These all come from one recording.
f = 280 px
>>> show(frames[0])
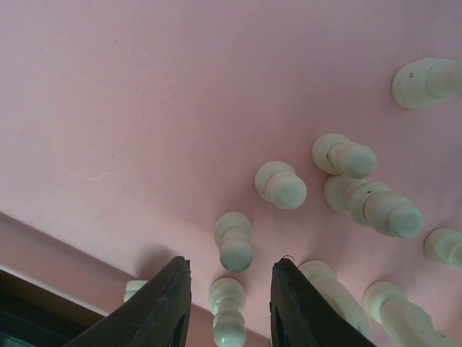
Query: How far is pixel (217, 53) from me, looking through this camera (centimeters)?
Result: 10.4 centimeters
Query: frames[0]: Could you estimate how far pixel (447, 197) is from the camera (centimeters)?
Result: 11.9 centimeters
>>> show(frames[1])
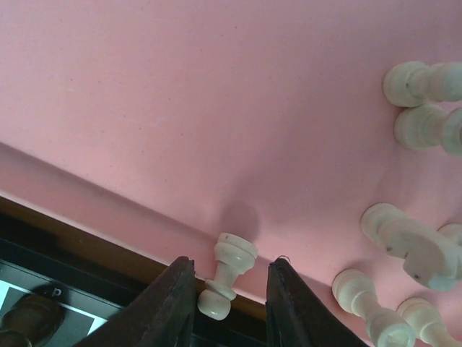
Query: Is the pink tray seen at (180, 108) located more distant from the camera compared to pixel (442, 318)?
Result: no
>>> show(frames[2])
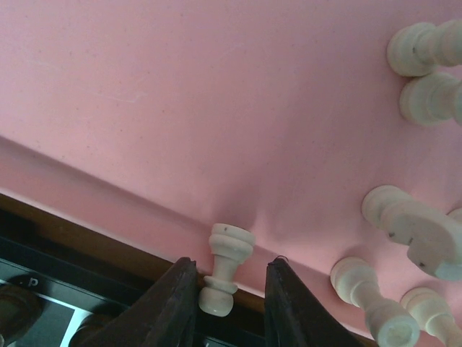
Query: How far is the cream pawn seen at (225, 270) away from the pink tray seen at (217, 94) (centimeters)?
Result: 5.7 centimeters
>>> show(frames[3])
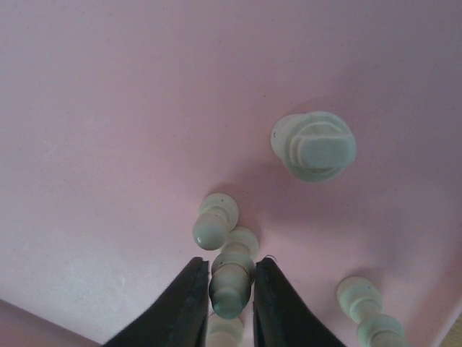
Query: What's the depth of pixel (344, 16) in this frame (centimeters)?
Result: 9.9 centimeters
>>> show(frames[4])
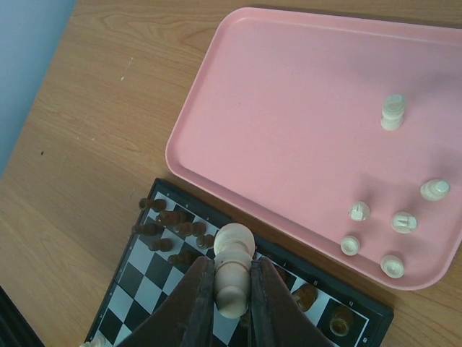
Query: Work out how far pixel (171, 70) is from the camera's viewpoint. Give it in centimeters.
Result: 39.5 centimeters
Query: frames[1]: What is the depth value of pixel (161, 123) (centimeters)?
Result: 10.2 centimeters
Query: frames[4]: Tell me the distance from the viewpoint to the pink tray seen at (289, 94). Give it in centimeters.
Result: 30.6 centimeters
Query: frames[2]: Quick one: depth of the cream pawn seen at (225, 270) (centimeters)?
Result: 9.1 centimeters
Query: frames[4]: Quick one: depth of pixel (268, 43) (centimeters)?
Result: 32.9 centimeters
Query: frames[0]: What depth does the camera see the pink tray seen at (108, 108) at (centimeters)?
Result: 10.6 centimeters
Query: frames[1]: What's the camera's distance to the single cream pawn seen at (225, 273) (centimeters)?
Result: 9.7 centimeters
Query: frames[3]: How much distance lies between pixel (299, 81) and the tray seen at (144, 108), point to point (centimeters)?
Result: 6.0 centimeters
